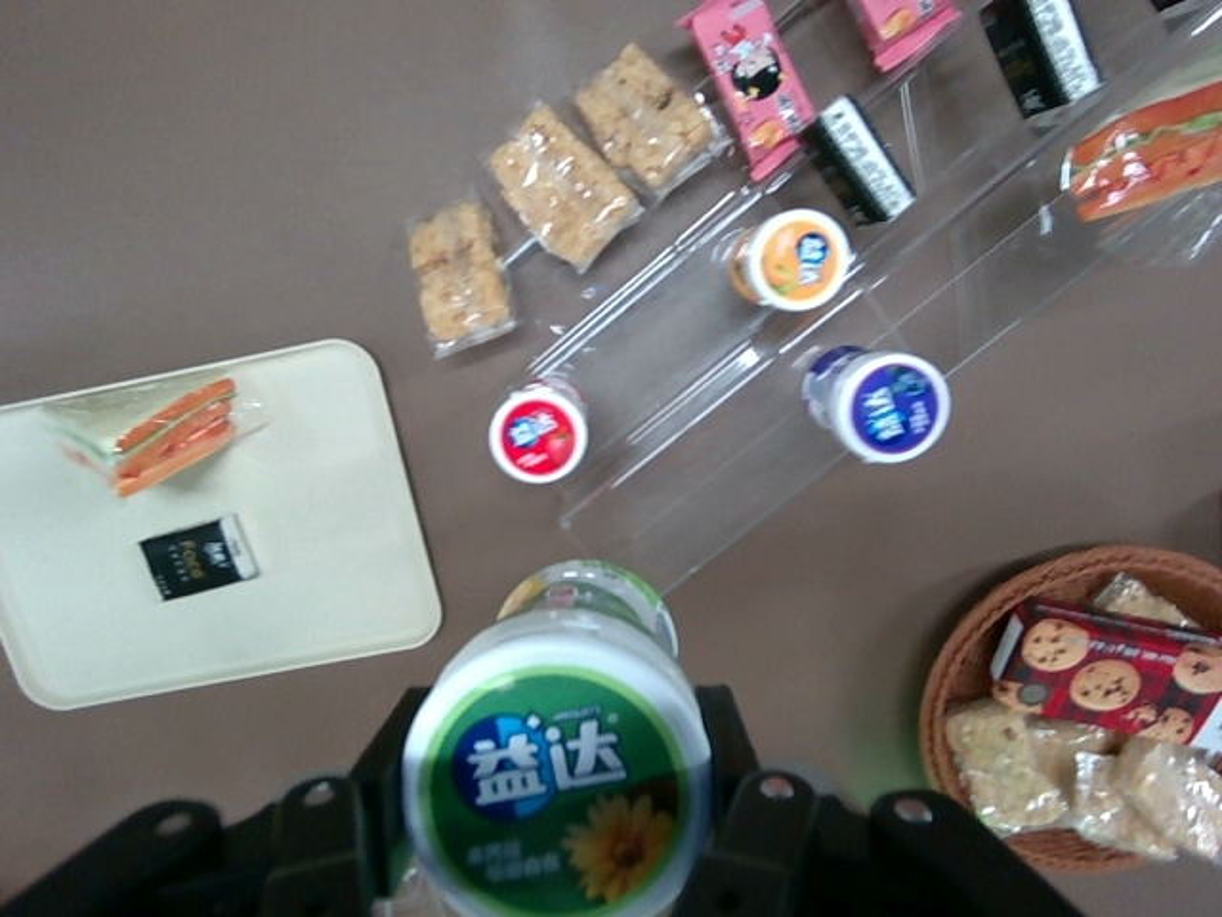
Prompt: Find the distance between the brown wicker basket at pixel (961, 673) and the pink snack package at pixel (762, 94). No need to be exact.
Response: 48 cm

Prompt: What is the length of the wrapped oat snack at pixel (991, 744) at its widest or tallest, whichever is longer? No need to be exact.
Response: 11 cm

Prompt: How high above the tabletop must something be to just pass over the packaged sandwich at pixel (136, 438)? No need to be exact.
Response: 11 cm

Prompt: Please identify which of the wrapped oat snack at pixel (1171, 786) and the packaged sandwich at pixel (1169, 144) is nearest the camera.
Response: The packaged sandwich

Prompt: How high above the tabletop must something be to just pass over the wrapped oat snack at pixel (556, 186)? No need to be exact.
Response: 5 cm

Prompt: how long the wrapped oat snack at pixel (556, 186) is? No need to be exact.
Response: 11 cm

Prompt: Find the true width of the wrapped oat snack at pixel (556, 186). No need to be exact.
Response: 7 cm

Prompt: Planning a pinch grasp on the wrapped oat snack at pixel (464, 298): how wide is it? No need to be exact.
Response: 6 cm

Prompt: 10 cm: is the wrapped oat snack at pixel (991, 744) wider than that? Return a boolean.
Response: False

